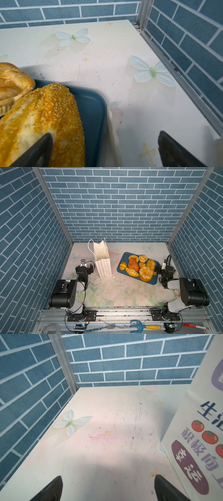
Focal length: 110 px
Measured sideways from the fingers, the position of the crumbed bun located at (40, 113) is 63 millimetres left.
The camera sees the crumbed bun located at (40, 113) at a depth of 110 millimetres.
